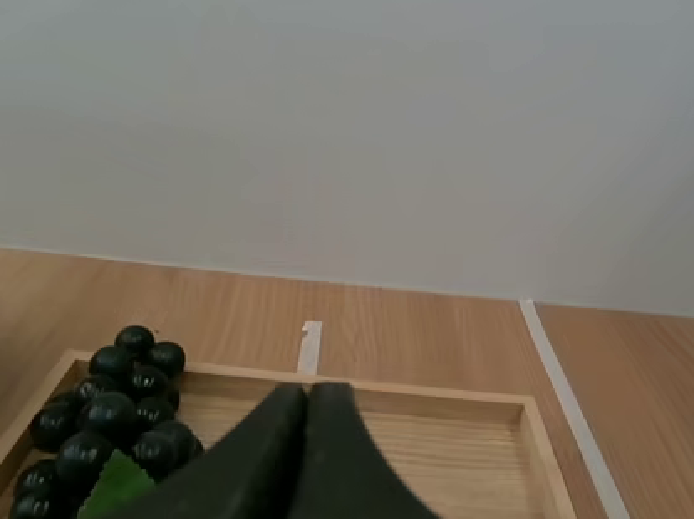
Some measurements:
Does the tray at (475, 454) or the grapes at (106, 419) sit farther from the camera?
The tray
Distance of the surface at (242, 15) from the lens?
0.422 m
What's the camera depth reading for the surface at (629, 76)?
0.432 m
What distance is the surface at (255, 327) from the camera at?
0.448 m
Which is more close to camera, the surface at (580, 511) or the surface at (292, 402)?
The surface at (292, 402)
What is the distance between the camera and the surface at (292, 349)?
0.430 m
